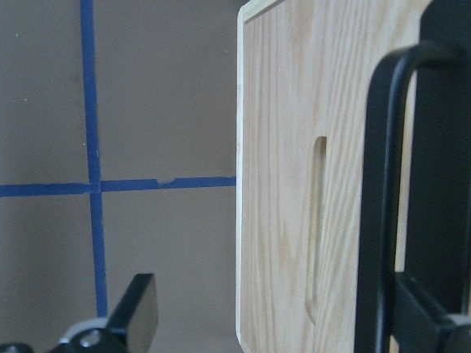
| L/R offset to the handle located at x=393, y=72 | right by 4.0cm |
